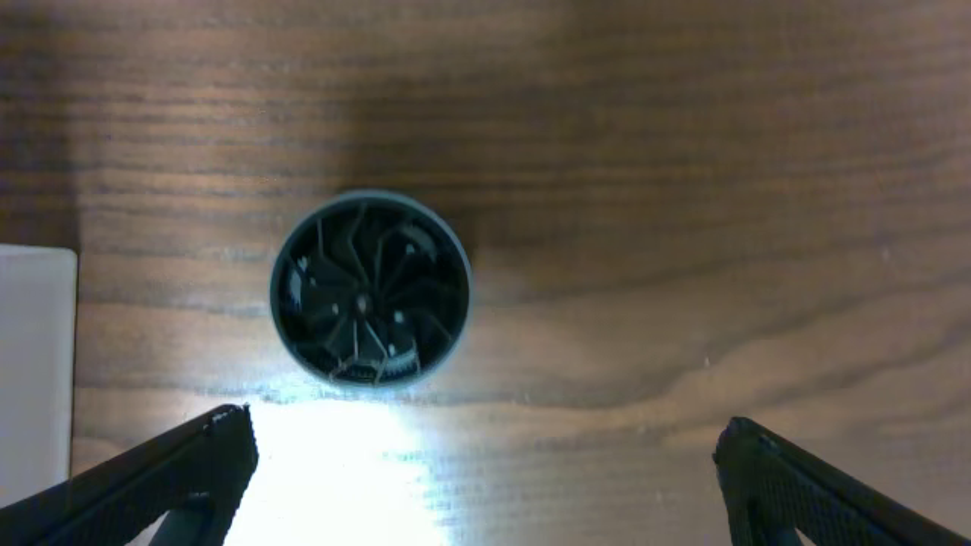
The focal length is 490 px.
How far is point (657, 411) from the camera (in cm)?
15.9
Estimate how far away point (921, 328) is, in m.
0.17
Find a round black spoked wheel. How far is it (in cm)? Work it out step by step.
Location: (372, 270)
Edge pixels: (270, 288), (469, 288)
Apparent size = 469 - 270 = 199 px
Real size: about 4.9 cm
Depth = focal length * real size / apparent size = 490 * 4.9 / 199 = 12.1 cm
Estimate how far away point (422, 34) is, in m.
0.14
